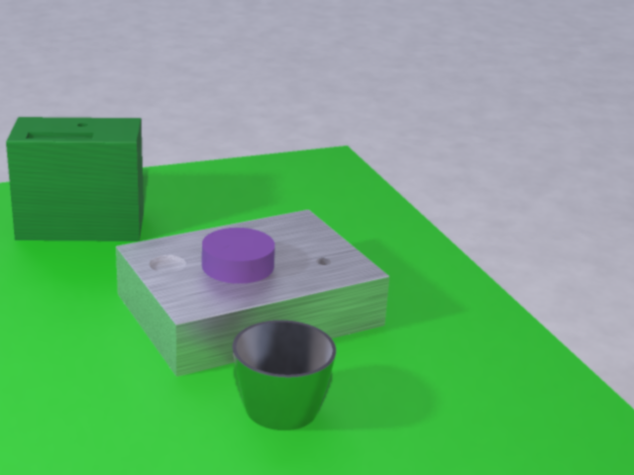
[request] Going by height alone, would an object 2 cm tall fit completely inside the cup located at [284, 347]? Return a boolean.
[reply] true
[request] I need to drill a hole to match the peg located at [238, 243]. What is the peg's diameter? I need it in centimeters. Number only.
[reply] 4
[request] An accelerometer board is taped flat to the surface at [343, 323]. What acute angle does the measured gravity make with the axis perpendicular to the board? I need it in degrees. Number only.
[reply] 90
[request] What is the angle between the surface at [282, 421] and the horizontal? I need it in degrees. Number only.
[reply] 77
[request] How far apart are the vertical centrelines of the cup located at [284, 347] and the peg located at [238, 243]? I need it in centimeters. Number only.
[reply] 10
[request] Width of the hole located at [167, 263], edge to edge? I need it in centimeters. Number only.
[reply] 2
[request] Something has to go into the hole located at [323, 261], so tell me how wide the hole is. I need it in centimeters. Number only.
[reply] 1
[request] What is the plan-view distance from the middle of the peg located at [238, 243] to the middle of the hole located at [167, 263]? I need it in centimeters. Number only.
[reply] 4
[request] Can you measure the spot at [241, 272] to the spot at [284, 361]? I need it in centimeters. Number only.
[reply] 6
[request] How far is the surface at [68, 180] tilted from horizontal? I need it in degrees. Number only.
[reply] 90
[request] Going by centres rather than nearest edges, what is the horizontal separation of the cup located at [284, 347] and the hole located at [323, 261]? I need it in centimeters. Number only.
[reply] 11
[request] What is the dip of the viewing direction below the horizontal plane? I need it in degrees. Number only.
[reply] 27
